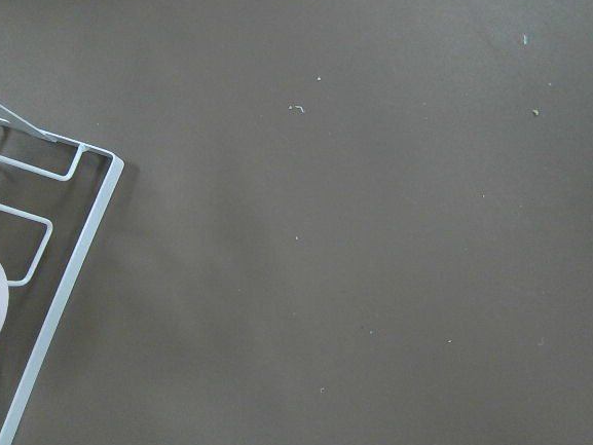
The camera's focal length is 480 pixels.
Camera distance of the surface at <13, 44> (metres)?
It's roughly 0.362m from the lens.

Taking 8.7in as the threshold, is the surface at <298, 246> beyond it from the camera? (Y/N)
Y

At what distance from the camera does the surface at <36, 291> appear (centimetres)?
31.9cm.

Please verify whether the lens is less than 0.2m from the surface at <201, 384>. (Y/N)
N

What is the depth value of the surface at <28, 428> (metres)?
0.302m from the camera.

